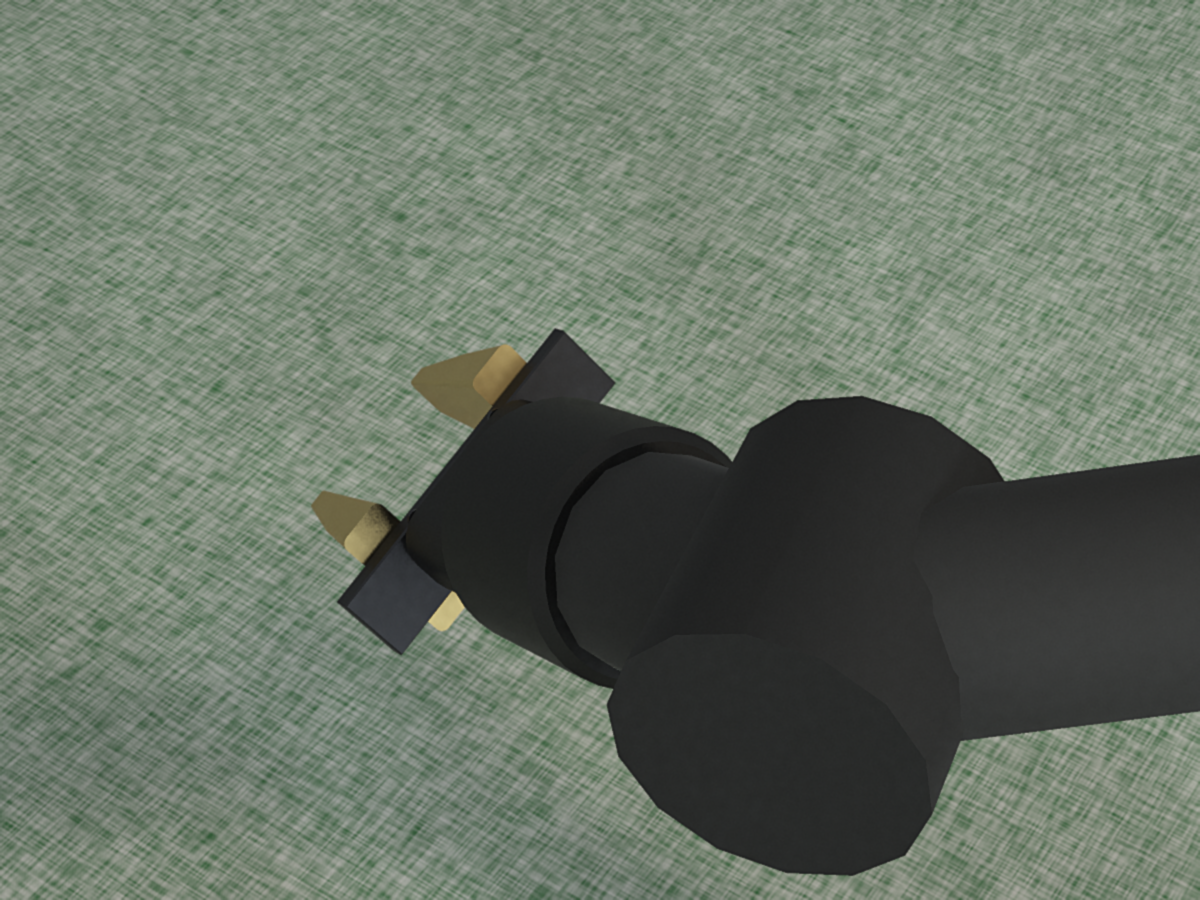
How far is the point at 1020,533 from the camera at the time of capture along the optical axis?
0.486m

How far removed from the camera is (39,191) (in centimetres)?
136.0

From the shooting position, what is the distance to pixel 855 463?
1.643 ft

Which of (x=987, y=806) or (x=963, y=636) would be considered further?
(x=987, y=806)

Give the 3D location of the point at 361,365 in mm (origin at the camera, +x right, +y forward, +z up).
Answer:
(-123, 1265, 44)

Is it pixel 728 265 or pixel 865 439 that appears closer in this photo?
pixel 865 439

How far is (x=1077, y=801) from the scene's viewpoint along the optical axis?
42.28 inches

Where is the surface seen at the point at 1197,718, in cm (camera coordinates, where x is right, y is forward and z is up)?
(27.1, 111.1, -12.2)

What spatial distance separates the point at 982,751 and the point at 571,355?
501 millimetres

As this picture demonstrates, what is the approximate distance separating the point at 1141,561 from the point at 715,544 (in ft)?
0.276

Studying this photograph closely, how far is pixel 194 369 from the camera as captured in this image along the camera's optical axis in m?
1.258

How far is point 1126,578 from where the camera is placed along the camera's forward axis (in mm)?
479

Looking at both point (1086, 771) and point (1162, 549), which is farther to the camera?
point (1086, 771)

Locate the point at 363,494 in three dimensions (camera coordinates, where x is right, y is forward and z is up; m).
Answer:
(-0.115, 1.196, -0.022)

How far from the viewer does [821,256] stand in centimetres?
134.4

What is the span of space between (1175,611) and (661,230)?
0.894 metres

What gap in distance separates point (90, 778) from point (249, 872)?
0.289 feet

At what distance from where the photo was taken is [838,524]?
488mm

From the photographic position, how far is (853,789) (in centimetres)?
48.3

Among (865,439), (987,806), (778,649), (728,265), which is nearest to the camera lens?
(778,649)

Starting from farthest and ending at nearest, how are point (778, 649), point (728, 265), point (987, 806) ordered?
point (728, 265)
point (987, 806)
point (778, 649)

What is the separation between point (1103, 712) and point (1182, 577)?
3.4 cm

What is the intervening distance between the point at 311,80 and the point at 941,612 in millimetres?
1023
